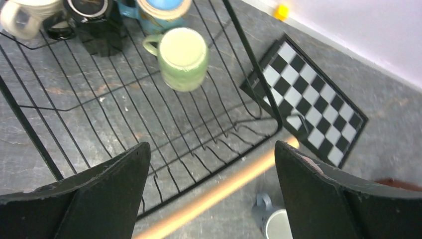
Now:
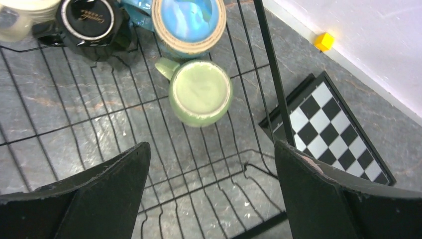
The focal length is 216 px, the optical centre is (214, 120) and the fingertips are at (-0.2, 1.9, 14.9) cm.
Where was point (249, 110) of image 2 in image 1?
[230, 76]
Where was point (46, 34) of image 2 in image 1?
[53, 27]
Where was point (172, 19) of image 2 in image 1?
out of view
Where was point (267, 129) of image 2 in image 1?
[248, 89]
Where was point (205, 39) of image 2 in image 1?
[178, 5]
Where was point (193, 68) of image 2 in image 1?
[173, 32]
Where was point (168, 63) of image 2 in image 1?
[153, 36]
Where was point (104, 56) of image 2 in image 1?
[102, 32]
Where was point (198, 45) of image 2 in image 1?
[173, 11]
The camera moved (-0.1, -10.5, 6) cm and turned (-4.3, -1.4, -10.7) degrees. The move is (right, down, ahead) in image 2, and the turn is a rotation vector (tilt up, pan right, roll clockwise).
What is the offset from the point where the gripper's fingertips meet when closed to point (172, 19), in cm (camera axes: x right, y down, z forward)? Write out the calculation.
Same point in image 1: out of view, so can't triangulate
Depth ≈ 23.1 cm
Right of the camera = (x - centre x) × depth / focal length = (172 - 214) × 23.1 / 216 = -4.5 cm
Down from the camera = (y - centre y) × depth / focal length = (19 - 120) × 23.1 / 216 = -10.8 cm
Offset = (right, down, depth) - fingertips = (-4.5, -10.8, 23.1) - (-0.2, 1.9, 14.9) = (-4.3, -12.7, 8.2) cm
Would the fingertips close on that exact spot? no
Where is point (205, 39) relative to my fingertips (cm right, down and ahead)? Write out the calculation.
Same point in image 1: (178, 5)
Lens distortion: small
With the camera's turn undone = (178, 5) rotated by (4.3, 1.4, 10.7) degrees = (206, -21)
Disparity in y = -21 - 39 = -60 px
Pixels from centre = -21 - 120 = -141 px
Depth = (focal length × move down - pixels from centre × move ahead) / disparity = (216 × (-10.5) - (-141) × 6) / (-60) = (-2268 - (-846)) / (-60) = -1422 / (-60) = 23.7 cm
Right of the camera = (x - centre x) × depth / focal length = (205 - 214) × 23.7 / 216 = -1.0 cm
Down from the camera = (y - centre y) × depth / focal length = (39 - 120) × 23.7 / 216 = -8.9 cm
Offset = (right, down, depth) - fingertips = (-1.0, -8.9, 23.7) - (-0.2, 1.9, 14.9) = (-0.8, -10.8, 8.8) cm
Would the fingertips close on that exact spot? no
